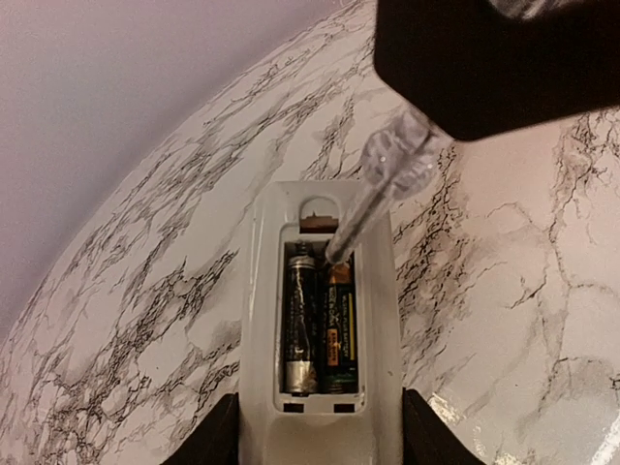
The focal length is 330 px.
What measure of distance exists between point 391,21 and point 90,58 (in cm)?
53.3

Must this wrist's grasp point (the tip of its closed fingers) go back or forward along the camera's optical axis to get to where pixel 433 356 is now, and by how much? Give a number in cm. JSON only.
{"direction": "forward", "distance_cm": 5.8}

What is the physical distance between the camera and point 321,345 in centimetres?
8.9

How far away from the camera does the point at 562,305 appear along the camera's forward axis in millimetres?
134

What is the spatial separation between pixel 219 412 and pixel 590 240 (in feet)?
0.659

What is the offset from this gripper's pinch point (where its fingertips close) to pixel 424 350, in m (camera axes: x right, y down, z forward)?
(0.054, 0.003, 0.061)

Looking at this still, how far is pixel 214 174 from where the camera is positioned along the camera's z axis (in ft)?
1.082

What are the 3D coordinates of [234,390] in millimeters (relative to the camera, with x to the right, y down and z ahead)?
(-50, 93, 182)

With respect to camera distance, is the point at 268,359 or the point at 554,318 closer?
the point at 268,359

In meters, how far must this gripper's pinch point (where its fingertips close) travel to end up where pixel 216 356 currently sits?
0.129

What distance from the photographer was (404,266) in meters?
0.186

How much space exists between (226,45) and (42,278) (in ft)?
1.660

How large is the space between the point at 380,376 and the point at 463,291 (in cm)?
10.2

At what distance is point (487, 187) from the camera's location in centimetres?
19.2

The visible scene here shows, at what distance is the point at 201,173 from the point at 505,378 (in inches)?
13.23

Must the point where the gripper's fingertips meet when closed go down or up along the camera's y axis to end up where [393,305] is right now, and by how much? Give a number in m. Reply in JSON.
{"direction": "up", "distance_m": 0.034}

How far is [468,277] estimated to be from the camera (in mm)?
166

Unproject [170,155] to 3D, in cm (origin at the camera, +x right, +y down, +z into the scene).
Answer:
(-20.3, -11.7, 41.5)

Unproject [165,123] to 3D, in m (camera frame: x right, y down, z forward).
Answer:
(-0.250, -0.192, 0.480)

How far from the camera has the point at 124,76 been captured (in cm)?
40.2

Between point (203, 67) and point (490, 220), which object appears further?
point (203, 67)

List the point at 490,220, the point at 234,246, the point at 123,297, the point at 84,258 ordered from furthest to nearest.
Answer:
the point at 84,258 > the point at 123,297 > the point at 234,246 > the point at 490,220

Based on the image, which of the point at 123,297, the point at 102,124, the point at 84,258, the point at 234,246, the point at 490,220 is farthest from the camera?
the point at 102,124

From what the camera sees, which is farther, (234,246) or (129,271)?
(129,271)

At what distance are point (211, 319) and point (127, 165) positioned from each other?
15.14 inches

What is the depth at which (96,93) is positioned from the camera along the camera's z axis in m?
0.386

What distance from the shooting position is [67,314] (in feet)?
1.028
